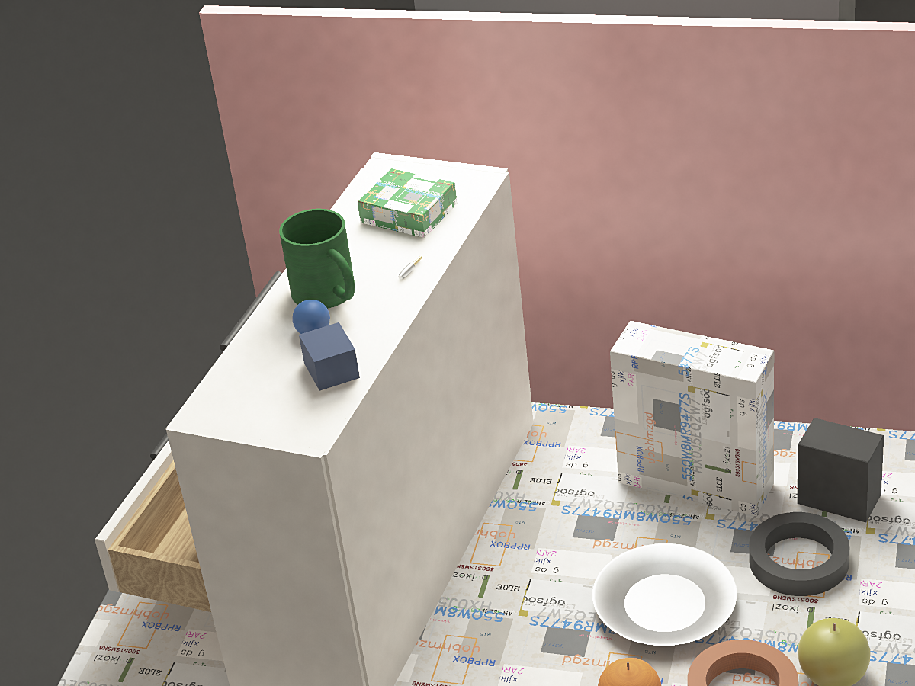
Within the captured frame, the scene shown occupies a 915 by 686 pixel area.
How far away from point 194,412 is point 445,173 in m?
0.469

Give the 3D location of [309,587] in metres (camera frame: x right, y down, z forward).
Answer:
(-0.148, 0.245, 1.914)

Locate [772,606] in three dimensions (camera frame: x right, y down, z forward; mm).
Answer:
(345, 288, 2092)

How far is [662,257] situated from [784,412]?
29.0 centimetres

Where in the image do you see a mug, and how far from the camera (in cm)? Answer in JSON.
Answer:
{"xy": [317, 257], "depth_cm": 194.4}

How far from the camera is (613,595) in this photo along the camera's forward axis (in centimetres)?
211.4

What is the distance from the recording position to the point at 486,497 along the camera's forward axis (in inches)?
88.73

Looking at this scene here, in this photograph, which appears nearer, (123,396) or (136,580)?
(136,580)

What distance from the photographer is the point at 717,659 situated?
78.95 inches

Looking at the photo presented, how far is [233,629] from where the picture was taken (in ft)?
6.572

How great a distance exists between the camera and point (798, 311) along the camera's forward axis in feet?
8.057

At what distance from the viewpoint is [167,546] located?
211.2cm

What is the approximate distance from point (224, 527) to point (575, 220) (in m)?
0.749

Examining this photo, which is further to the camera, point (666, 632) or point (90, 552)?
point (90, 552)

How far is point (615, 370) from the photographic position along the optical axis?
2.170 m

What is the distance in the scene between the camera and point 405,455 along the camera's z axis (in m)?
1.986

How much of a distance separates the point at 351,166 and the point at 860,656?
941 mm

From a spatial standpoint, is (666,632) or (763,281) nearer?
(666,632)
